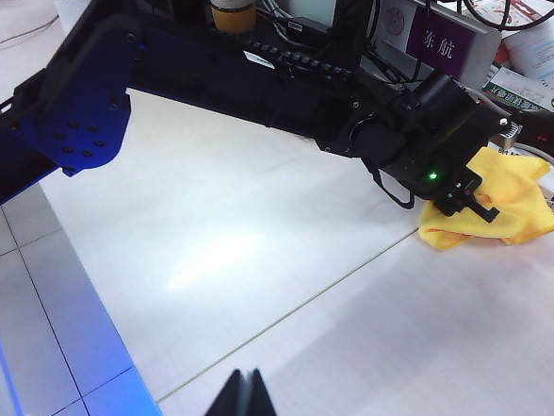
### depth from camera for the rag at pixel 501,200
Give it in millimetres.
553 mm

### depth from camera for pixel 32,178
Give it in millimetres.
345 mm

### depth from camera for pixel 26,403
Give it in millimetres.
1164 mm

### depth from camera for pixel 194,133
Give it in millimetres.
691 mm

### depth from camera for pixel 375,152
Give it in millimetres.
428 mm

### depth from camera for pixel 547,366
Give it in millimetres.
435 mm

